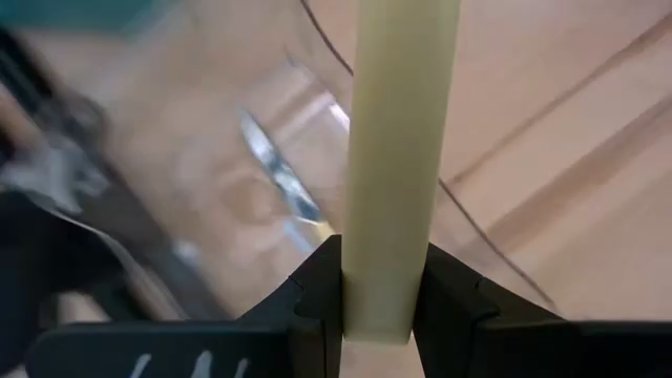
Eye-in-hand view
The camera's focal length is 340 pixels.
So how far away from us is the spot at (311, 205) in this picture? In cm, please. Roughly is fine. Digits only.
28
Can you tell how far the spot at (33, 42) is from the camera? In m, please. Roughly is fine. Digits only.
0.28
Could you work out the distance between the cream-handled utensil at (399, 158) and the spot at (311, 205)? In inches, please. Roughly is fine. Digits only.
8
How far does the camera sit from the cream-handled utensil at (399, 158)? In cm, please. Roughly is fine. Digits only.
7
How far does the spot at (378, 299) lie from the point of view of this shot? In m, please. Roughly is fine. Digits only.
0.08
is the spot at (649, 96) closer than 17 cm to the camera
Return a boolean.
false
